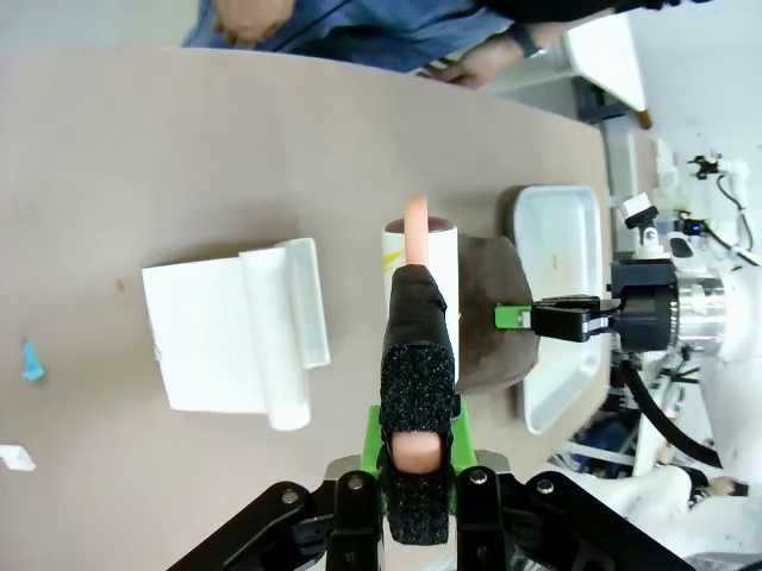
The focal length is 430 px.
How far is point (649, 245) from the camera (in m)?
0.365
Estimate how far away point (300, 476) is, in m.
0.362
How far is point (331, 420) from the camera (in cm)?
38.3
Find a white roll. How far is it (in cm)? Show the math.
Pixel: (263, 267)
Edge pixels: (253, 343), (297, 336)
Apparent size = √((297 − 253)² + (343 − 336)²) = 45 px
True size ≈ 2.6 cm
Distance = focal length × true size / apparent size = 430 × 2.6 / 45 = 24.8 cm
